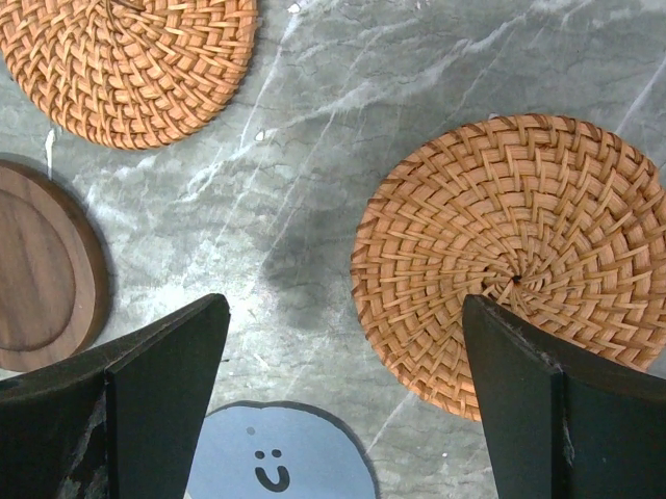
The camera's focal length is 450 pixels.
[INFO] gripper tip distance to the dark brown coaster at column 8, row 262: 14.1 cm
